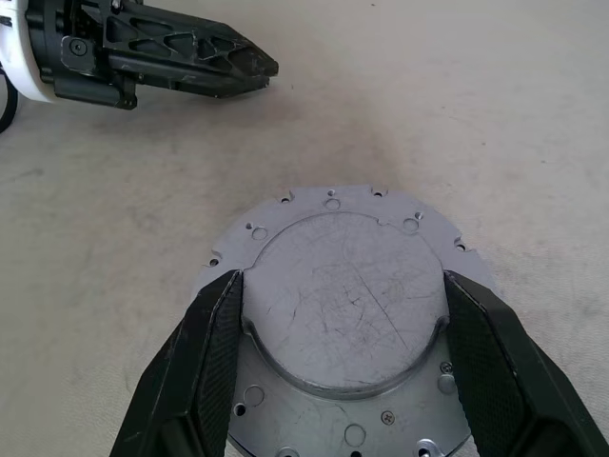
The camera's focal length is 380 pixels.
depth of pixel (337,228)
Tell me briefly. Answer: Its depth is about 11.3 centimeters.
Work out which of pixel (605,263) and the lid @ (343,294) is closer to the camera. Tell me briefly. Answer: I'd say the lid @ (343,294).
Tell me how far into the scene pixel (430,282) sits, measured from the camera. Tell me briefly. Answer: Around 10.2 centimeters.
